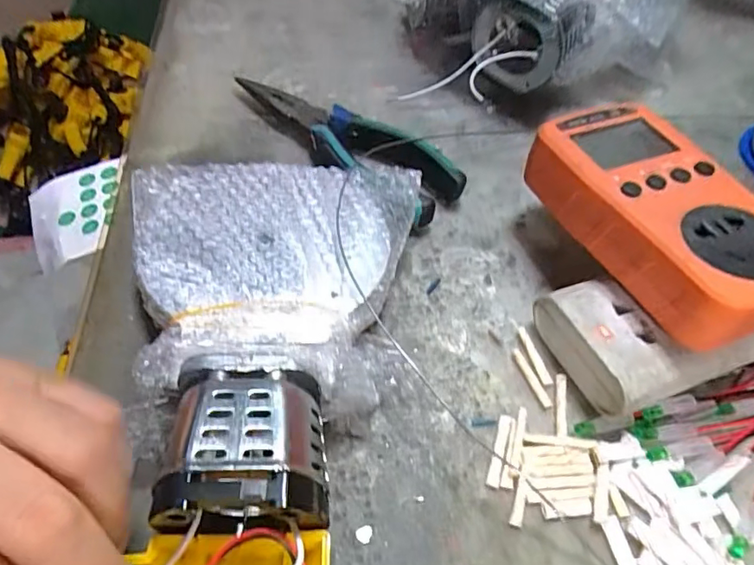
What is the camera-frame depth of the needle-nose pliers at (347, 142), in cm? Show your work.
Edges: (234, 77), (435, 213)
Actual size across the view ~ 14.1 cm
Size in pixels = sqrt((435 - 234)**2 + (213 - 77)**2) = 243 px
Focal length ~ 540 px
Distance from the camera = focal length * actual size / size in pixels = 540 * 14.1 / 243 = 31.3 cm
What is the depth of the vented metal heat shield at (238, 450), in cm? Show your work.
Edges: (151, 491), (329, 491)
Actual size across the view ~ 6.5 cm
Size in pixels = 329 - 151 = 178 px
Distance from the camera = focal length * actual size / size in pixels = 540 * 6.5 / 178 = 19.7 cm
